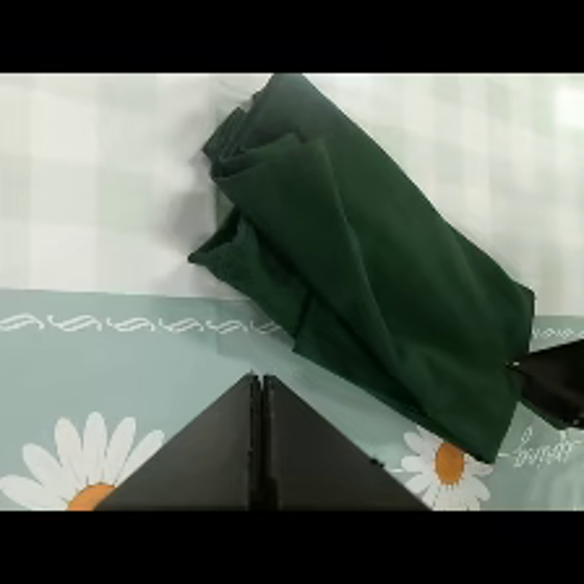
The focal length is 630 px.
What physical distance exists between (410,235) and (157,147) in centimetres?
19.9

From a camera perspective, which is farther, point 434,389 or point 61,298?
point 434,389

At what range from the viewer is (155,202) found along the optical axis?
403 mm

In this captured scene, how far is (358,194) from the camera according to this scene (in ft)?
1.507

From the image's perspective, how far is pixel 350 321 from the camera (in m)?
0.450

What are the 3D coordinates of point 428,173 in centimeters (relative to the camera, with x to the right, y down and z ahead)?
(13.9, -11.4, 55.6)

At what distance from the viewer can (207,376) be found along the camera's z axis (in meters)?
0.412

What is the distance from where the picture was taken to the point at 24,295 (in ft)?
1.156

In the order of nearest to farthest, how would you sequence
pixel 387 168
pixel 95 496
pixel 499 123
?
pixel 95 496 < pixel 387 168 < pixel 499 123

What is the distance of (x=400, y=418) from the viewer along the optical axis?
19.88 inches

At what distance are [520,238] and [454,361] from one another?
0.593 ft

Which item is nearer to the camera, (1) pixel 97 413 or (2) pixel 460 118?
(1) pixel 97 413

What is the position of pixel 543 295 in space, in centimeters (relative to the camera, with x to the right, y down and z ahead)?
(27.5, -0.6, 63.4)

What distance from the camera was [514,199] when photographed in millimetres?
623

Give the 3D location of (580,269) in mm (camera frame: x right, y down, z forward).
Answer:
(333, -35, 677)

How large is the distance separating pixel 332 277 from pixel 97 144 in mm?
175

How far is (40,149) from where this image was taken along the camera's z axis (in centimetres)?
36.5

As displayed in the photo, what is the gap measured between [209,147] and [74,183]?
0.325ft

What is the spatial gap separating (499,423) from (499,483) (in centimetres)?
6.7

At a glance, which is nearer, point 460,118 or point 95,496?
point 95,496

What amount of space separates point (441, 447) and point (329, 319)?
16.6cm

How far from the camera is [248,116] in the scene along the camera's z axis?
439 millimetres

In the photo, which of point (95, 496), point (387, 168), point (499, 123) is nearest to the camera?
point (95, 496)
